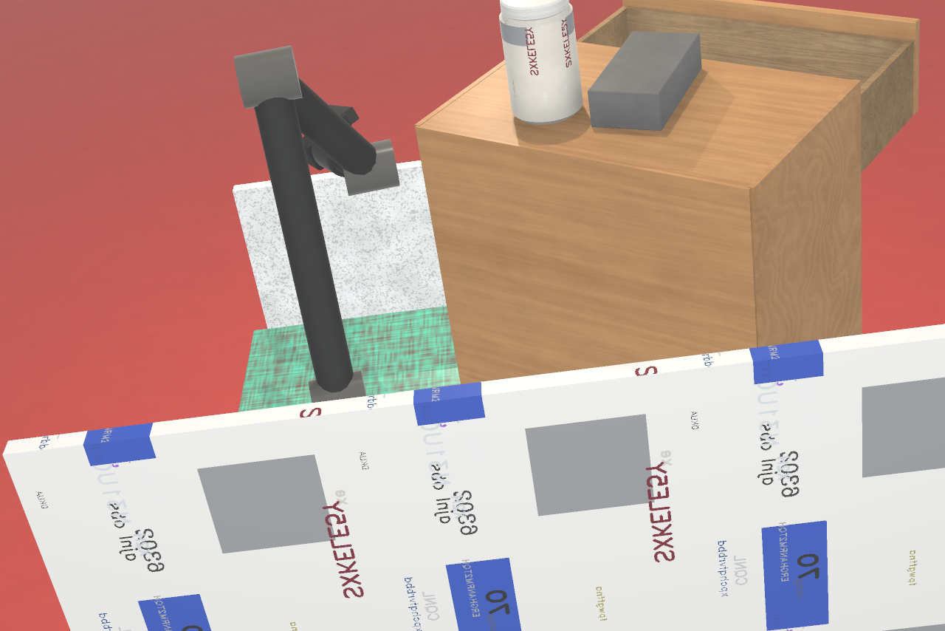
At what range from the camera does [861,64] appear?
72.01 inches

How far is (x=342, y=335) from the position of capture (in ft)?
6.320

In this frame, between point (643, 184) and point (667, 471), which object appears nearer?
point (667, 471)

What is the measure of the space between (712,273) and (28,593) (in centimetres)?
196.9

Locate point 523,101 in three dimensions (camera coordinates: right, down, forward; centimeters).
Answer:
(5.5, -23.0, 164.9)

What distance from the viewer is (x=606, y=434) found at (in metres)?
1.323

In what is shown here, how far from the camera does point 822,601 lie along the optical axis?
4.699 feet

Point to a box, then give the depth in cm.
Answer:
[645,80], 161.6 cm

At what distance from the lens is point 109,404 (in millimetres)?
3586

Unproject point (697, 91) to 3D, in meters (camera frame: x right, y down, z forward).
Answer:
(0.247, -0.246, 1.677)

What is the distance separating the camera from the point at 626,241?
1.607m

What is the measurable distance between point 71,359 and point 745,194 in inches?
103.34

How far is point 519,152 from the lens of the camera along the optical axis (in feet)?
5.347

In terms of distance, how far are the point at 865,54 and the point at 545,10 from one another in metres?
0.455

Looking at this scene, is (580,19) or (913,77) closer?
(913,77)

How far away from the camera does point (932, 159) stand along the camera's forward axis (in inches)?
157.82

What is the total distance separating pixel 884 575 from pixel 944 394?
206mm

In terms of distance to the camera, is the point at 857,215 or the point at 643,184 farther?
the point at 857,215
